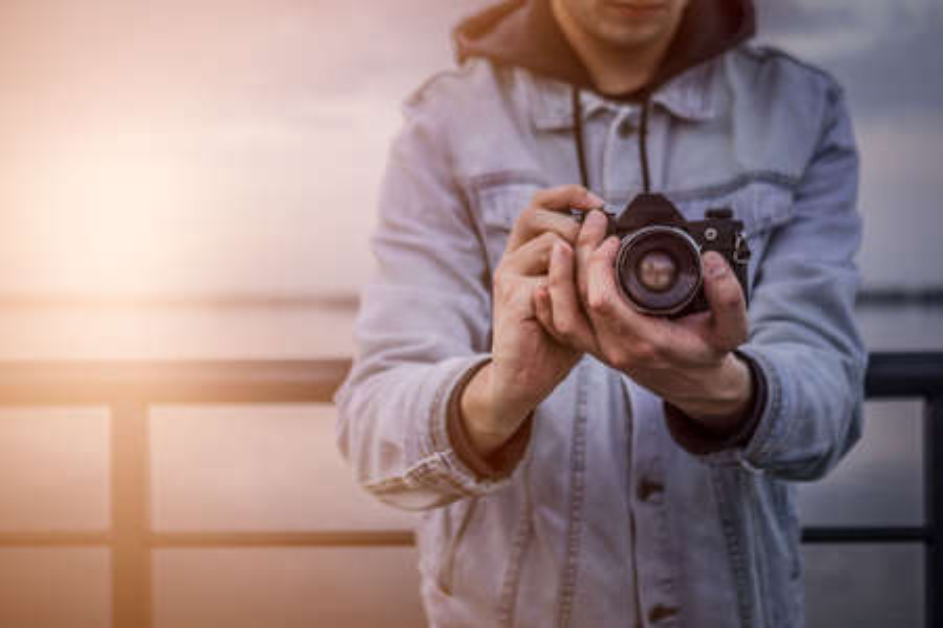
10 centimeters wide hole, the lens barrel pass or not Yep.
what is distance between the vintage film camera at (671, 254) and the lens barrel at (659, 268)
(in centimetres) Around 2.4 centimeters.
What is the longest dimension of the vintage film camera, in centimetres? Around 12.7 centimeters.
